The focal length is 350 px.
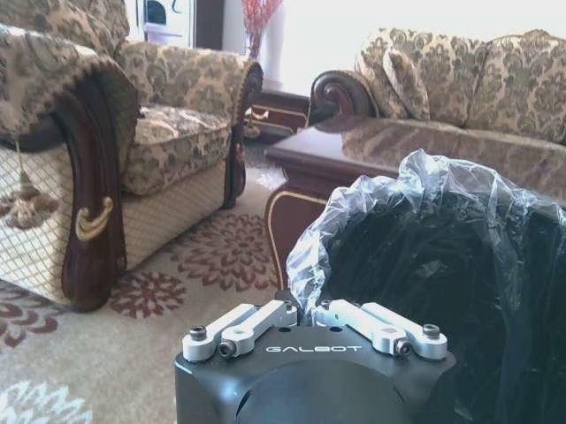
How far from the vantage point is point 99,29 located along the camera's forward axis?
1.303 m

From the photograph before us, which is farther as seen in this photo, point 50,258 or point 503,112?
point 503,112

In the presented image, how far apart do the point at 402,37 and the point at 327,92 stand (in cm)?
77.2

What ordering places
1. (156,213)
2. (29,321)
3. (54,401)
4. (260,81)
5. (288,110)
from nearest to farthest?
(54,401) < (29,321) < (156,213) < (260,81) < (288,110)

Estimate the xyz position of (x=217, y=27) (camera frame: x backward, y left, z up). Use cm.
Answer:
(-269.7, 52.0, 147.3)

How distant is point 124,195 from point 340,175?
24.40 inches

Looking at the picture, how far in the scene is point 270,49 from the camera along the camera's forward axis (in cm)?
269.9

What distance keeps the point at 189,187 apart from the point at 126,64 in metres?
0.685

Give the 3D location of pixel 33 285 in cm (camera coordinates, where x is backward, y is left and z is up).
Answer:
(-84.4, 61.3, -17.0)

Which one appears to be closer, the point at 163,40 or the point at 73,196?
the point at 73,196

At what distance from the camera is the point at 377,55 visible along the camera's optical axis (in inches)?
75.34

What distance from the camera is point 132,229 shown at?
1011mm

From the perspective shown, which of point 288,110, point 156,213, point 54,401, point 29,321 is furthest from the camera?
point 288,110

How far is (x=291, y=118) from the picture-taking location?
202.4cm

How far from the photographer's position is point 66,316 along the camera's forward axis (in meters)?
0.911

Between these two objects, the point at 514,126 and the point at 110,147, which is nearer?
the point at 110,147

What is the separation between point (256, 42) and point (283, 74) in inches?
12.22

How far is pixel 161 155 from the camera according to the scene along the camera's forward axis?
980 mm

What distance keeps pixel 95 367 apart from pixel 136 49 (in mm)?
1313

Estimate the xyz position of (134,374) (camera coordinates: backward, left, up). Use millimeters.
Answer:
(-781, 337, -357)

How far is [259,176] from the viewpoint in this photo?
2147 mm

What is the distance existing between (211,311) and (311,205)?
0.460 metres

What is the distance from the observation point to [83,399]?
0.711 meters
